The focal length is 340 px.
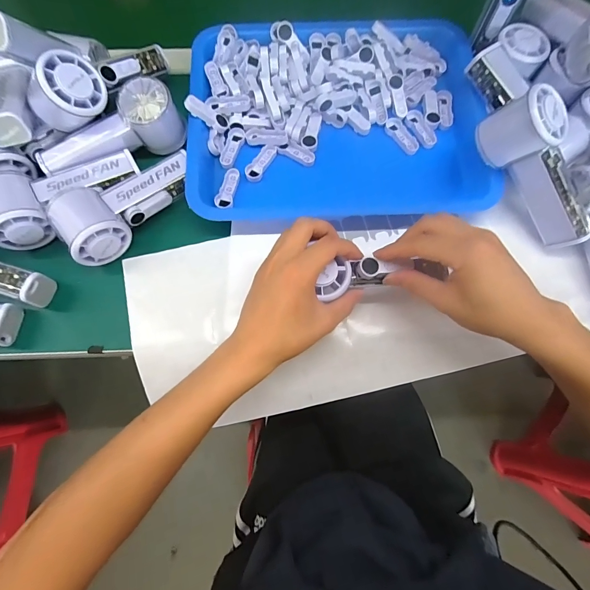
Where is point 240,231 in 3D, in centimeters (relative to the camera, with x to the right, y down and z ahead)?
(-6.1, -7.1, 38.1)

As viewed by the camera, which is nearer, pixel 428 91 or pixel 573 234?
pixel 573 234

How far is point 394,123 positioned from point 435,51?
113 mm

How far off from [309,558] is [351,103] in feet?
1.667

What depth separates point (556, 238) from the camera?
0.351m

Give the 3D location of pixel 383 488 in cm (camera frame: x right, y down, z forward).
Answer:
(10.3, 22.4, 39.5)

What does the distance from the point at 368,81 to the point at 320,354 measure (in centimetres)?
32.5

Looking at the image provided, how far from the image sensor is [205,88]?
391mm

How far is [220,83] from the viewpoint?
0.389 m

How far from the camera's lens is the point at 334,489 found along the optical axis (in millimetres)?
408

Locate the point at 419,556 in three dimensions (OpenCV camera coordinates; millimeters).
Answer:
(127, 265, 346)

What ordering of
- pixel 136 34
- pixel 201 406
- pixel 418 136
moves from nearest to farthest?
pixel 201 406 → pixel 418 136 → pixel 136 34

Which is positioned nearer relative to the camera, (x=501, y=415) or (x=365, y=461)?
(x=365, y=461)

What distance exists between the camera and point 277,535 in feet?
1.267

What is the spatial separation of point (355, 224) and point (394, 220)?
0.044 m

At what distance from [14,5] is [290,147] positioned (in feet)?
3.041

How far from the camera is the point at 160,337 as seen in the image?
34.3 centimetres

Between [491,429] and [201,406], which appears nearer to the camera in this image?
[201,406]

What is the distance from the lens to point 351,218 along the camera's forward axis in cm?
38.0

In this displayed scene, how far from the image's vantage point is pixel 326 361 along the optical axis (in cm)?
34.3

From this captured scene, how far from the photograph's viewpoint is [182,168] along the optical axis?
0.361m

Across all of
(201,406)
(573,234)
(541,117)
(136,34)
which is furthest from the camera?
(136,34)

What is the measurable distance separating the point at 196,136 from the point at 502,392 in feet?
3.432
